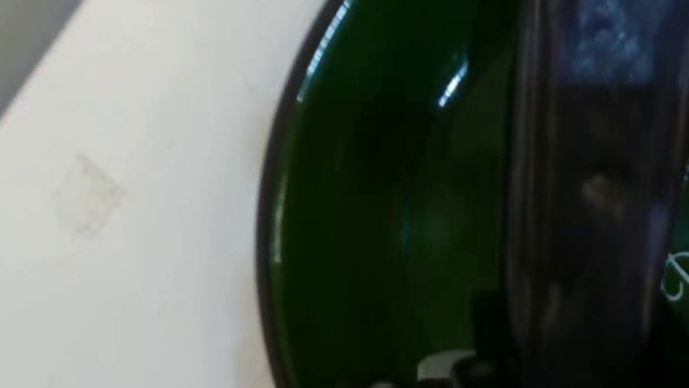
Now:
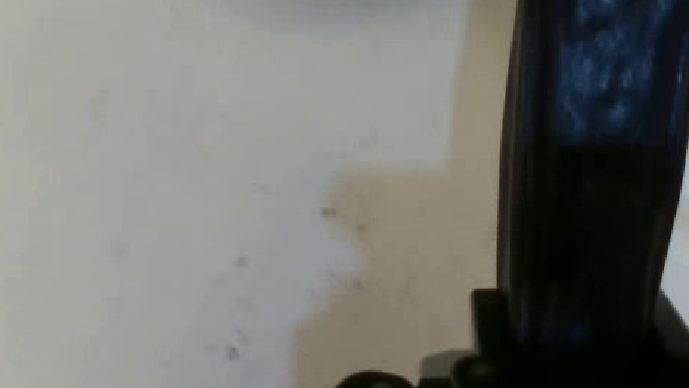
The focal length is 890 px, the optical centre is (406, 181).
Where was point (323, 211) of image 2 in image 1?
out of view
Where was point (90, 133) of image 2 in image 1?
out of view
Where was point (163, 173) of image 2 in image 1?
out of view
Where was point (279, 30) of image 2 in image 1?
out of view
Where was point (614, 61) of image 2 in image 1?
moved
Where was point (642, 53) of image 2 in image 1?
moved
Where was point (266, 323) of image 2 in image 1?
out of view
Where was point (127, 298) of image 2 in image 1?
out of view
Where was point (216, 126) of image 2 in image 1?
out of view
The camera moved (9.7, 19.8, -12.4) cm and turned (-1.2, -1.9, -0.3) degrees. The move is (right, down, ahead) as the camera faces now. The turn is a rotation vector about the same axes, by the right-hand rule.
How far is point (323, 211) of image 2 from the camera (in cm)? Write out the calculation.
Match in image 1: out of view, so can't triangulate
Depth by eye ≈ 34.9 cm
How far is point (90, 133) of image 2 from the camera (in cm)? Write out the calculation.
Match in image 1: out of view, so can't triangulate
Depth by eye ≈ 37.2 cm
